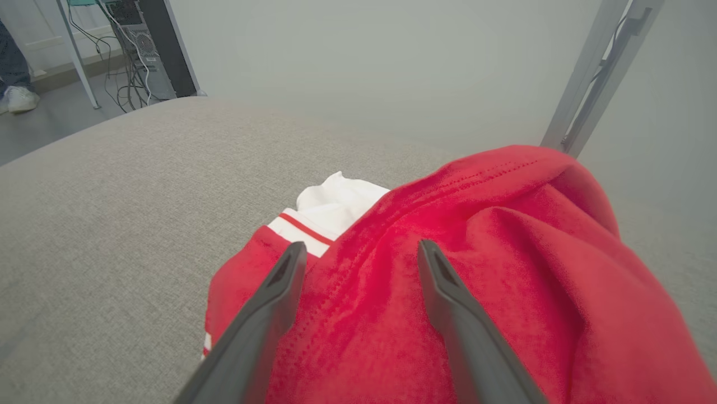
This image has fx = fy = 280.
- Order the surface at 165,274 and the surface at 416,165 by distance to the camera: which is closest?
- The surface at 165,274.
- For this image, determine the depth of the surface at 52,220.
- Approx. 23.5 cm.
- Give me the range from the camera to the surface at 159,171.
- Approx. 28.1 cm.
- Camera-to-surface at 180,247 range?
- Approx. 20.3 cm.
